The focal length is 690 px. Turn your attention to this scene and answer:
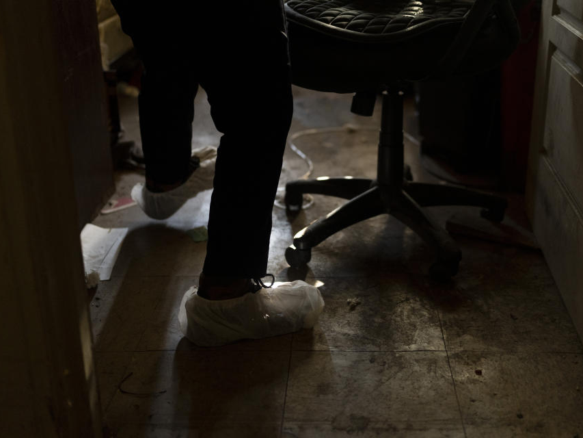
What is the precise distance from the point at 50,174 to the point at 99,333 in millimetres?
587

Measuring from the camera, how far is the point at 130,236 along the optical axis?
1.72 m

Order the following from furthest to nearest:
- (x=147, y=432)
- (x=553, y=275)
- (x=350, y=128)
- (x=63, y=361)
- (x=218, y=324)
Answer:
(x=350, y=128) > (x=553, y=275) > (x=218, y=324) > (x=147, y=432) > (x=63, y=361)

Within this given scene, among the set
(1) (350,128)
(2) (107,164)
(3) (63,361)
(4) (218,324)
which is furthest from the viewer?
(1) (350,128)

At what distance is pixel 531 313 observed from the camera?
1.36 m

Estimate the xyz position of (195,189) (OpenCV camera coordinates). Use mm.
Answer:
(-241, -73, 1740)

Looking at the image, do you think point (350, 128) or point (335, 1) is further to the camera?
point (350, 128)

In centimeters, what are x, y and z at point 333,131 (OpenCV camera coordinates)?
(16, -33, 258)

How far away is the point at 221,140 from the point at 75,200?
0.34 meters

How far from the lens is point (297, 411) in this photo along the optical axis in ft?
3.54

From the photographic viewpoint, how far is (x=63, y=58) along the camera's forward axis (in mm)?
1482

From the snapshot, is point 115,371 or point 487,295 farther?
point 487,295

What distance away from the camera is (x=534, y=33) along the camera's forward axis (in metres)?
1.87

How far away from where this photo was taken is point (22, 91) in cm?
74

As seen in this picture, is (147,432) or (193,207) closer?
(147,432)

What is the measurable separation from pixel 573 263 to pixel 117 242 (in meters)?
1.03

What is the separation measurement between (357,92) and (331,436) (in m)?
0.75

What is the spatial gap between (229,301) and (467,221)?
2.59 ft

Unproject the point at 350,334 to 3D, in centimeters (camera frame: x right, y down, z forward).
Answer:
(11, 22, 129)

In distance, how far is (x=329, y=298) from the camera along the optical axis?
143 cm

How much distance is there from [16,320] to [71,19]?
3.01ft

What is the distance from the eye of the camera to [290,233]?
5.67 ft

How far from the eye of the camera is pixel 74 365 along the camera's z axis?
34.1 inches
